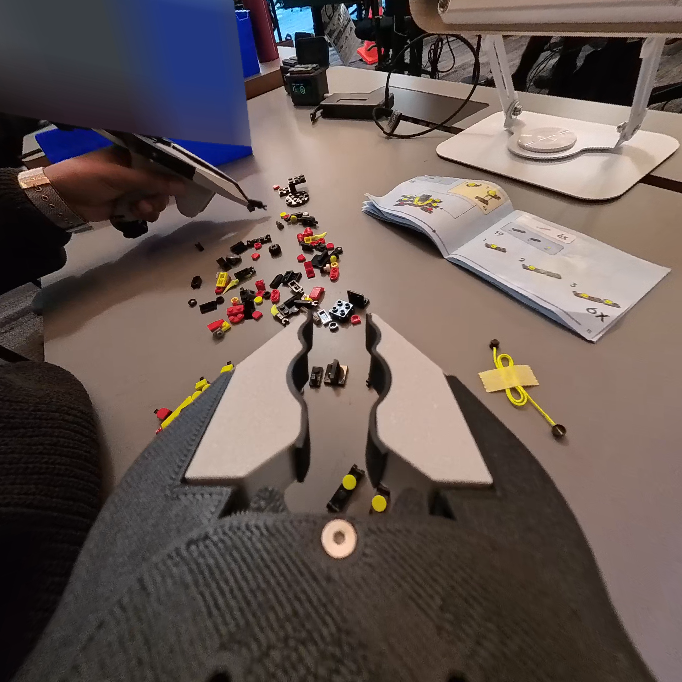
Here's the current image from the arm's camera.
> As seen in the photo, which lies farther from the camera: the spot at (577, 234) or the spot at (16, 555)?
the spot at (577, 234)
> As seen in the photo, which lies farther from the camera: the spot at (31, 343) or the spot at (627, 475)?
the spot at (31, 343)
> As seen in the photo, which lies farther from the camera: the spot at (505, 342) or the spot at (1, 642)?
the spot at (505, 342)
> What distance separates the spot at (309, 404) from the camera? Use cm.
20.8 cm
> Distance of the spot at (16, 555) relative to the spot at (309, 404)? Use cm.
16.3 cm
> What's the straight distance from the spot at (1, 642) over to the spot at (577, 234)? Use cm.
45.7 cm
